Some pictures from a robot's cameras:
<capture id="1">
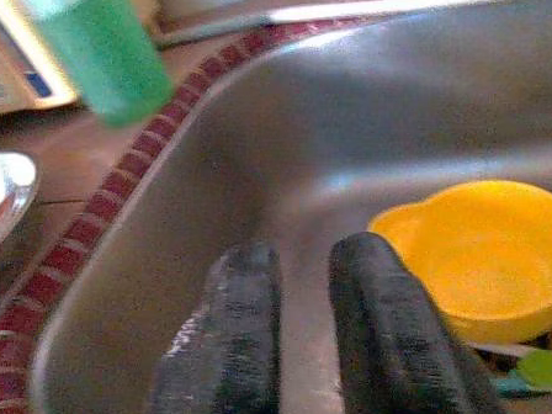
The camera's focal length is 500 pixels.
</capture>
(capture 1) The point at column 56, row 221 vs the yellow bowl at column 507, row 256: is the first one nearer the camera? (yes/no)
Yes
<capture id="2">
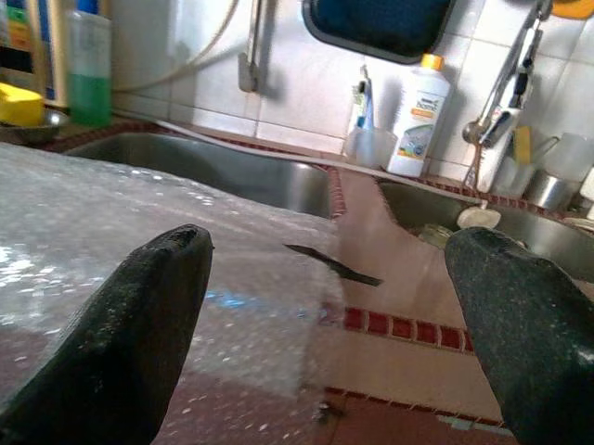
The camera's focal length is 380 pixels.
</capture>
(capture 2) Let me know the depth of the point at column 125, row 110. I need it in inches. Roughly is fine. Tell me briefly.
Depth: 30 in.
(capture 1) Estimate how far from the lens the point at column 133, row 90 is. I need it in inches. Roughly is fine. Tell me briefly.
13 in, roughly.
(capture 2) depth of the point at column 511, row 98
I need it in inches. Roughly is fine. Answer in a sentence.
It's roughly 22 in from the lens.
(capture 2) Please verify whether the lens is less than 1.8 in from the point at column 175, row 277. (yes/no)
No
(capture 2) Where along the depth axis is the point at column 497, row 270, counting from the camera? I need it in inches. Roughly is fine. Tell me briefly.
Somewhere near 3 in.
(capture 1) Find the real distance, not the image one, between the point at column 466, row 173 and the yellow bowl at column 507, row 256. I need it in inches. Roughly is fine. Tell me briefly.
Roughly 4 in.
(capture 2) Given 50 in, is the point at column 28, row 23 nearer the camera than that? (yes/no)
Yes
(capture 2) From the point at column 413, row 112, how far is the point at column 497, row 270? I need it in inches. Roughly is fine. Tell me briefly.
Estimated: 26 in.
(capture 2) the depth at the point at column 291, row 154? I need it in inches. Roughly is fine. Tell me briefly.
Roughly 28 in from the viewpoint.
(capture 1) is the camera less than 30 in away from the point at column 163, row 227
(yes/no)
Yes
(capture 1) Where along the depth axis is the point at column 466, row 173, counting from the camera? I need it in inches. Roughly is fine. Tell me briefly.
15 in from the camera.
